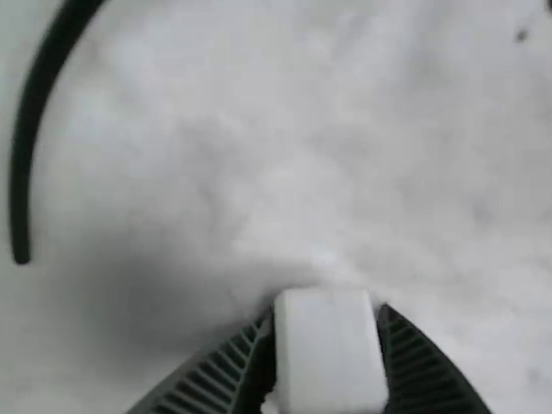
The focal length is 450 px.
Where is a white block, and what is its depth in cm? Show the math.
Pixel: (332, 383)
Opposite edges: (278, 383), (384, 372)
Apparent span = sqrt((384 - 278)**2 + (383 - 372)**2) = 107 px
Real span ~ 2.4 cm
Distance = focal length * real span / apparent span = 450 * 2.4 / 107 = 10.1 cm
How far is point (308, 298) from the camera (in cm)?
11.3
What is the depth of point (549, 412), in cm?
17.3
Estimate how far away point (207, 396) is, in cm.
9.3
